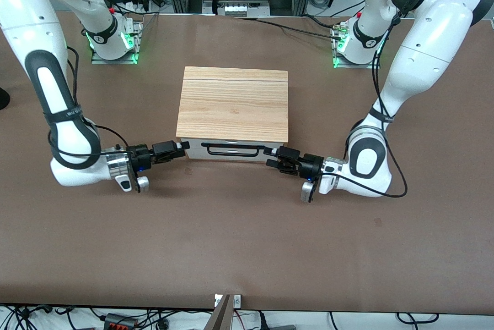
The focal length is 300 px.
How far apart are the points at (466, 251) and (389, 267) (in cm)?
27.7
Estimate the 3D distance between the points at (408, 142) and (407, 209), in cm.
26.2
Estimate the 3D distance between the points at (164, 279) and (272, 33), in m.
1.077
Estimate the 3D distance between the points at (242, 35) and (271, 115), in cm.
55.1
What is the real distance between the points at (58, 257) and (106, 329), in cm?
29.6
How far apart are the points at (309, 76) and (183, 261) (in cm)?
87.8
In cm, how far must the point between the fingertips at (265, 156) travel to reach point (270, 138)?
5.9
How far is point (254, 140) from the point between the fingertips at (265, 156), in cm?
6.3
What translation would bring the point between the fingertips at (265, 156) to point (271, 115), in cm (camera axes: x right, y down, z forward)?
2.3, -13.2, 2.7
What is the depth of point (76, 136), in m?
0.651
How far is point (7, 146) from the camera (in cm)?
114.7
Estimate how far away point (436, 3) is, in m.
0.617
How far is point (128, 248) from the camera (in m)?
1.019
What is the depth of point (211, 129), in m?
0.930
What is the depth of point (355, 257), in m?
1.005
